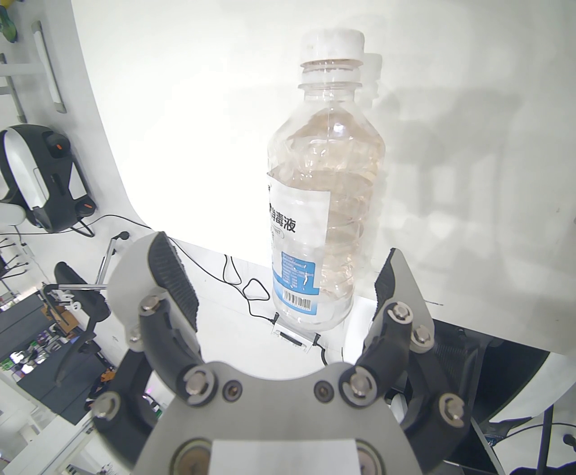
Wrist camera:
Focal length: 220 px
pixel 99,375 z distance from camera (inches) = 169.8
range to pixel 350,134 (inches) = 3.8
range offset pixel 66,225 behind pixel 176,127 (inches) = 46.4
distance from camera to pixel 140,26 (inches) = 6.4
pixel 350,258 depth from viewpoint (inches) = 5.1
